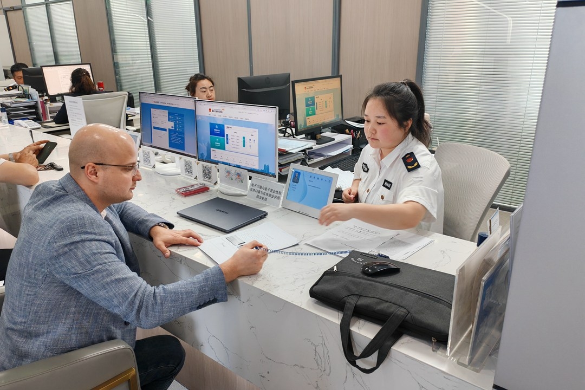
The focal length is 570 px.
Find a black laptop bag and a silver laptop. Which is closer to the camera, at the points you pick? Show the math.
Black laptop bag: at (387, 303), depth ≈ 131.1 cm
Silver laptop: at (222, 214), depth ≈ 193.0 cm
Compare the depths: 131.1 < 193.0
Closer to the camera: black laptop bag
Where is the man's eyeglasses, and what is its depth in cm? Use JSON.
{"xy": [127, 167], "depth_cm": 151.5}
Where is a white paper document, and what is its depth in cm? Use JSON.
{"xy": [246, 236], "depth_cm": 175.9}
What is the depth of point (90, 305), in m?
1.449
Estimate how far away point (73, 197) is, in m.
1.466
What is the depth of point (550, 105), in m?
0.946
